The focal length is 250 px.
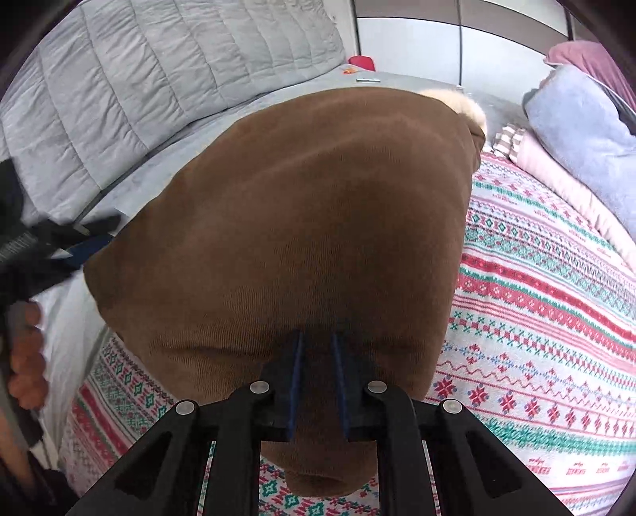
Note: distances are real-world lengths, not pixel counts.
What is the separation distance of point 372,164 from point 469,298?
0.436 feet

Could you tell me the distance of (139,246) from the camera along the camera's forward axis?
0.149 m

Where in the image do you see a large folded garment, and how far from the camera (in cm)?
(318, 222), 11.5 cm

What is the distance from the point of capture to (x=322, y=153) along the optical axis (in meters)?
0.131

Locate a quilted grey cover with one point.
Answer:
(159,79)

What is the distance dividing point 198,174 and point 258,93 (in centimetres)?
68.1

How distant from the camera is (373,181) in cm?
12.2

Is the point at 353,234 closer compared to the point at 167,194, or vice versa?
the point at 353,234

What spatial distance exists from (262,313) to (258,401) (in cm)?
4.7

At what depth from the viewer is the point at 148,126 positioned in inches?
14.80

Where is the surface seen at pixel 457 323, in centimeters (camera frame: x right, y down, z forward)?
(10.6, 3.6, 16.4)

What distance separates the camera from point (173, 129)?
437 millimetres

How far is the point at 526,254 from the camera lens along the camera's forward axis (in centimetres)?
19.0

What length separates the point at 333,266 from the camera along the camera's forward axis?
0.109m

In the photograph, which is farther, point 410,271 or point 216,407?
point 410,271

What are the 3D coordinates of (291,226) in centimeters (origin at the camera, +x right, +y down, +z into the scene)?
(-1.3, -2.4, 11.7)

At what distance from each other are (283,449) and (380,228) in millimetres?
113

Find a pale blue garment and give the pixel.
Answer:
(584, 131)

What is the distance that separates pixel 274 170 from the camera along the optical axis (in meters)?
0.139
